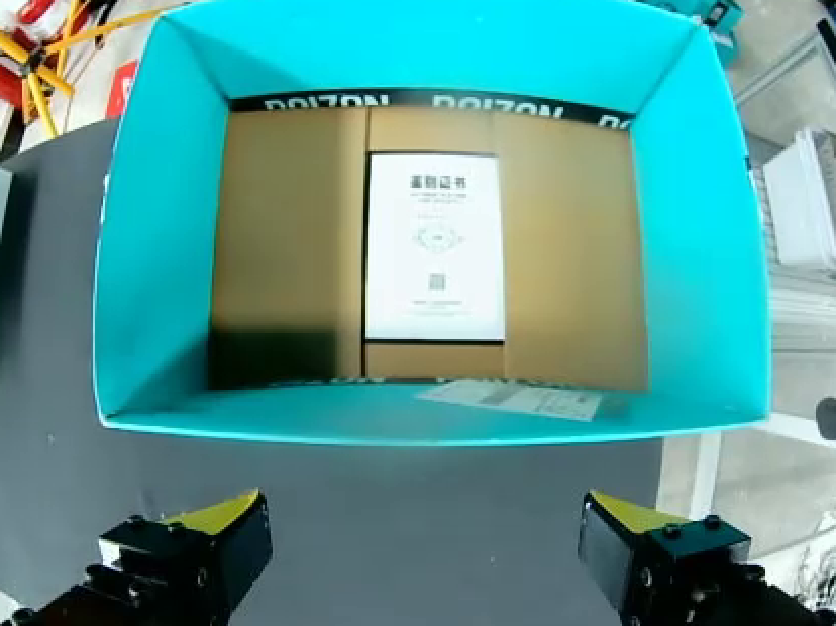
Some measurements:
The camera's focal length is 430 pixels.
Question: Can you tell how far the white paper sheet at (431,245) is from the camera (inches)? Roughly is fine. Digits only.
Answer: 14

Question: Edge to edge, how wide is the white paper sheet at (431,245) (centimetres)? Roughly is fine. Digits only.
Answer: 11

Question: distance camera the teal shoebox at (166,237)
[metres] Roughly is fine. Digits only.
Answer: 0.26

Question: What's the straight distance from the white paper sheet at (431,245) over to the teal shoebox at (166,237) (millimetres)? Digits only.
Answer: 211

